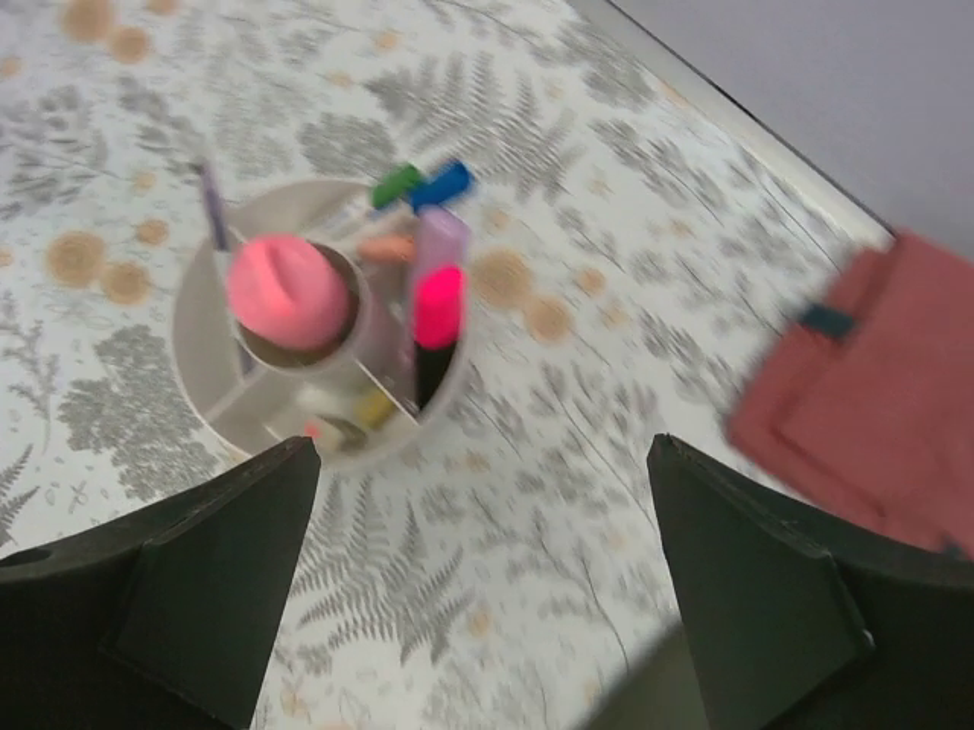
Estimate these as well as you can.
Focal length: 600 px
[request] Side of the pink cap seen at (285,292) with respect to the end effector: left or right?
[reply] left
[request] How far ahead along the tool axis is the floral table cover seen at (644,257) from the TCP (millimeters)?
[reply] around 228 mm
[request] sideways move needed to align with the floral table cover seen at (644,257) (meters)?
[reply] right 0.103 m
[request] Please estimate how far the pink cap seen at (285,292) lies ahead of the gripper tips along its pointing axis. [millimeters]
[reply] around 87 mm
